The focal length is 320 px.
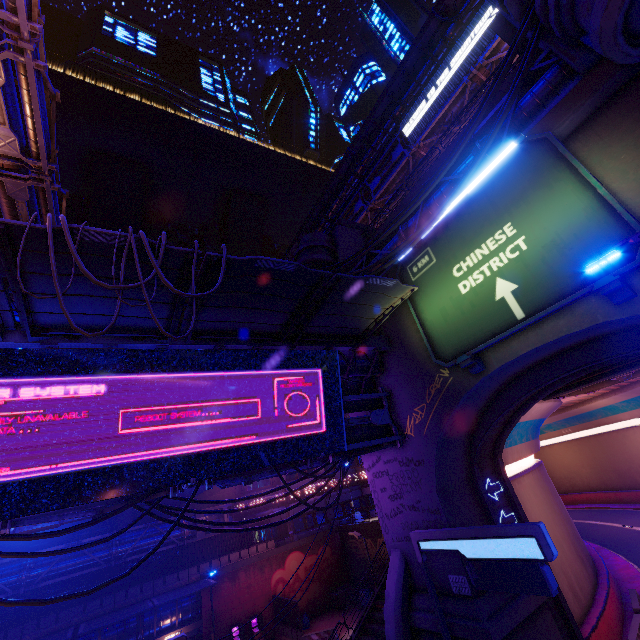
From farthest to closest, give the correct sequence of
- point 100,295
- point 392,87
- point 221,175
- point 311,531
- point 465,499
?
point 221,175 > point 392,87 > point 311,531 > point 465,499 > point 100,295

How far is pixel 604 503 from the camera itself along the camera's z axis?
39875mm

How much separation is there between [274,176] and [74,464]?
7360cm

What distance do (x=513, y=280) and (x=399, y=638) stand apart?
50.7ft

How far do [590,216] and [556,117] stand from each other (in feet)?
12.6

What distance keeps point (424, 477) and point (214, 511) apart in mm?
9206

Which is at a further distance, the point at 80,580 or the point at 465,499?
the point at 80,580

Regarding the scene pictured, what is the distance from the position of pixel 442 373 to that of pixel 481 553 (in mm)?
6484

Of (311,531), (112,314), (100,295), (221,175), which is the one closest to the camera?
(100,295)

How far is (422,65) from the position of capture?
3475 centimetres

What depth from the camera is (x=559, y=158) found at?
33.7 feet

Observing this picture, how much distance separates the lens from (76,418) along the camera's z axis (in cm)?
920

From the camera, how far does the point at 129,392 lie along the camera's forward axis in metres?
10.0

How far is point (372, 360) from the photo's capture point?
17.3 m

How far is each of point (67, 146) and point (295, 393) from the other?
68725 millimetres

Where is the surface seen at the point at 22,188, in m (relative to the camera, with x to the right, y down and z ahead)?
(-12.86, -5.69, 13.84)

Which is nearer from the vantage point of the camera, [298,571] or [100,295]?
[100,295]

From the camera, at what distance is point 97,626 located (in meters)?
19.8

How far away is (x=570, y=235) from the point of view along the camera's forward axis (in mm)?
9914

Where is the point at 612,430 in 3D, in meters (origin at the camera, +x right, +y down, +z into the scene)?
(34.82, 13.15, 38.09)

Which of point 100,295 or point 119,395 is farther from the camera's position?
point 119,395

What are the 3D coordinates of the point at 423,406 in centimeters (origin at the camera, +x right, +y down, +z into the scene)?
(486, 406, 1502)

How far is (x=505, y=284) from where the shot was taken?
11500 millimetres
